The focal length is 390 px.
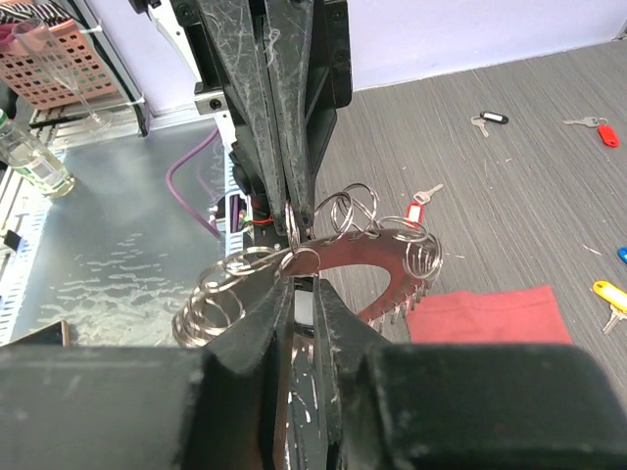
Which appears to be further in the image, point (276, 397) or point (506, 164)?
point (506, 164)

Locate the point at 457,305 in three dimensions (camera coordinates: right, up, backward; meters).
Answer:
(0.185, -0.082, -0.476)

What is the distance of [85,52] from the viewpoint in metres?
0.747

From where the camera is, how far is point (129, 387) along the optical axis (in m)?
0.033

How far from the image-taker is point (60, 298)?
0.592 metres

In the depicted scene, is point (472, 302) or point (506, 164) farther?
point (506, 164)

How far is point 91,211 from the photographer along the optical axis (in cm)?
68.2

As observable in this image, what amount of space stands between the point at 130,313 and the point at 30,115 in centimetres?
64.4

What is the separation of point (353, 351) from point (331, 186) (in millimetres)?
574

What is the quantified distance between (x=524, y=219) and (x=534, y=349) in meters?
0.600

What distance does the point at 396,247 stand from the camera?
0.515 ft

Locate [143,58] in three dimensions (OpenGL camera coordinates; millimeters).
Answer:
(-305, 336, -706)

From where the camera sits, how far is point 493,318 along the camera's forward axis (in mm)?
471

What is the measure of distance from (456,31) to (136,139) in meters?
0.670

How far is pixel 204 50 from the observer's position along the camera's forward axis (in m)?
0.174

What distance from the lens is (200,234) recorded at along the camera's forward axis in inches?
24.49

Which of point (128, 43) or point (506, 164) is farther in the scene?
point (128, 43)

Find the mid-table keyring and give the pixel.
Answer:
[372, 257]
